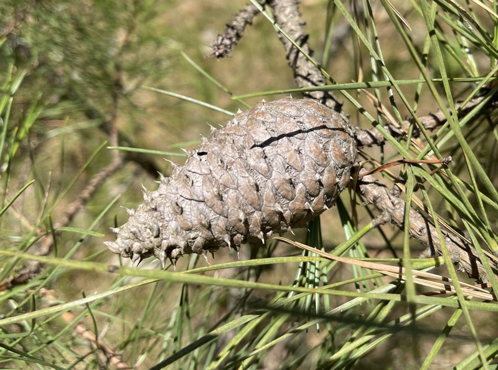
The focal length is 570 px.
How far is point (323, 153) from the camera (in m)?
0.171
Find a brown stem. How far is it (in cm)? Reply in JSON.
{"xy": [421, 228], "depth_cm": 17.6}
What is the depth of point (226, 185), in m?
0.166
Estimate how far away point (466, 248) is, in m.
0.175
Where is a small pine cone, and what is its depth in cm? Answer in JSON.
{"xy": [244, 184], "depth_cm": 16.6}
